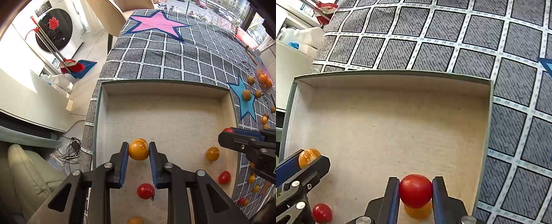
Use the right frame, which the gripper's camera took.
Along the camera's viewing axis, the glossy red cherry tomato located at column 415, row 191 is 10.4cm out.
Along the camera's viewing axis, the surface at column 351, row 41 is 22.9cm out.
Along the camera's viewing axis, the surface at column 499, row 222 is 13.4cm out.
Along the camera's viewing axis, the surface at column 403, row 91 is 18.4cm out.
Along the camera's viewing axis, the surface at column 398, row 198 is 9.6cm out.
Along the camera's viewing axis, the surface at column 525, row 39 is 15.7cm out.
From the camera's viewpoint, the closer of the surface at column 328, row 142 and the surface at column 513, row 51 is the surface at column 513, row 51.
